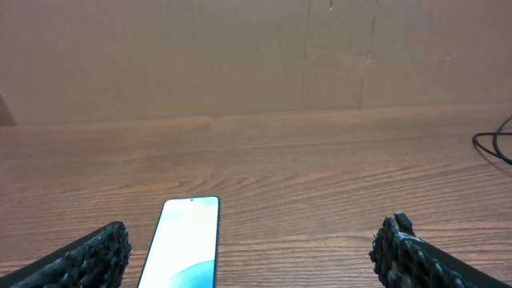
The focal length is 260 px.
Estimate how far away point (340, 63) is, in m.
0.595
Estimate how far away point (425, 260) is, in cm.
7.2
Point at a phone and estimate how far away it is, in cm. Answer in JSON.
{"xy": [180, 266], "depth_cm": 26.9}
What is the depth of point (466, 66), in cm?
62.2
